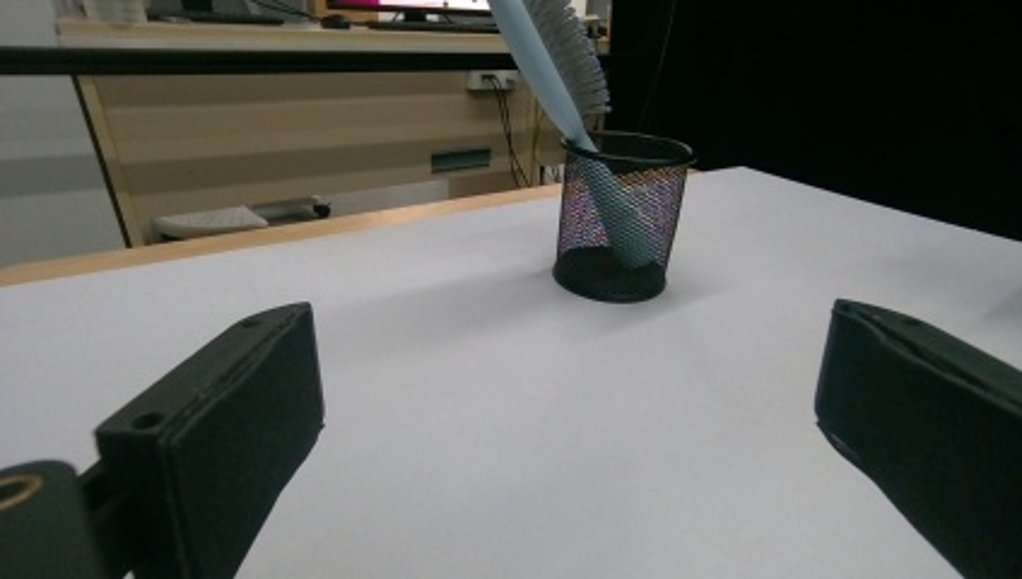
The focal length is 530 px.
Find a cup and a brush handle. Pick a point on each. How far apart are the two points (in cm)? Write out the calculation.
Cup: at (623, 194), depth ≈ 32.4 cm
Brush handle: at (625, 230), depth ≈ 33.6 cm
Offset in the image plane ≈ 2.1 cm
Depth offset = 33.6 - 32.4 = 1.2 cm
Straight-line distance = √(offset in the image plane² + depth offset²) = √(2.1² + 1.2²) = 2.4 cm
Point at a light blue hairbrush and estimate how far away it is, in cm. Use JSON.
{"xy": [541, 27], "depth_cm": 28.6}
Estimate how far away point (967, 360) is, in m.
0.069
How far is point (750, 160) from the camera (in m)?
1.557
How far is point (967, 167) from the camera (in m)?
1.080
